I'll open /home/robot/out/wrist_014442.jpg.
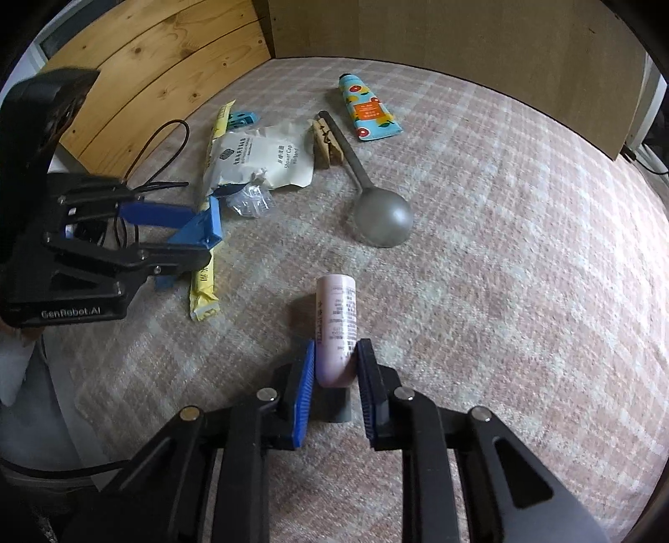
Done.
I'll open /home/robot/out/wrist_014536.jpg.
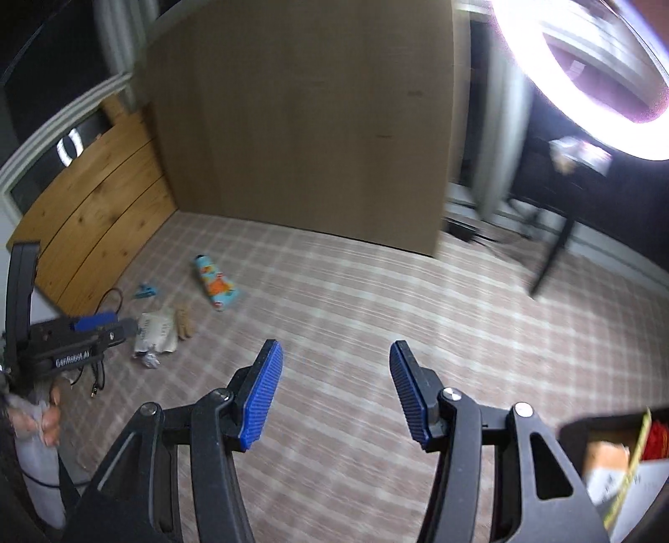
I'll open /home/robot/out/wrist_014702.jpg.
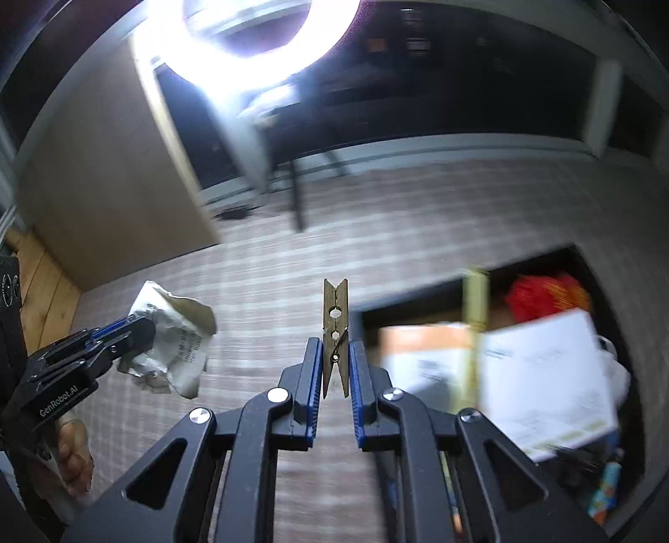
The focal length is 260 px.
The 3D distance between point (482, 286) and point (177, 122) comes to 525 mm.
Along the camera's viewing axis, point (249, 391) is 255 mm out.
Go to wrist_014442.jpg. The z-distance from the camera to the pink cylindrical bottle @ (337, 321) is 117 mm.
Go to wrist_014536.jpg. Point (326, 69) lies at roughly 228 mm from the camera.
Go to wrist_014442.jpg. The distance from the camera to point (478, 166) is 159 mm.
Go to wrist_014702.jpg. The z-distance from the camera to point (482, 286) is 205 mm.
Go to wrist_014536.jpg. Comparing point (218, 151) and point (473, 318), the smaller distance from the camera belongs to point (473, 318).
